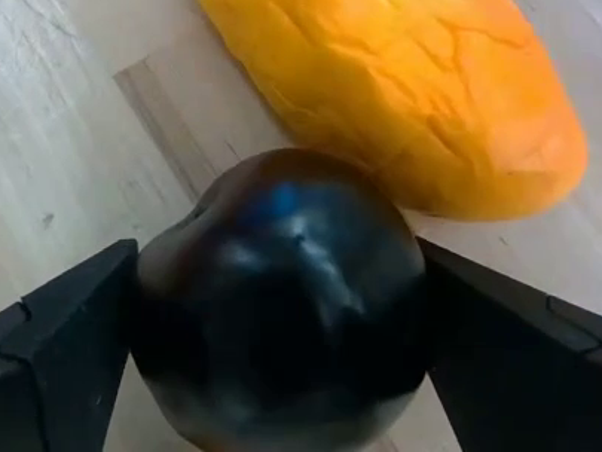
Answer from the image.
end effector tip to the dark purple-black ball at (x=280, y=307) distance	1.3in
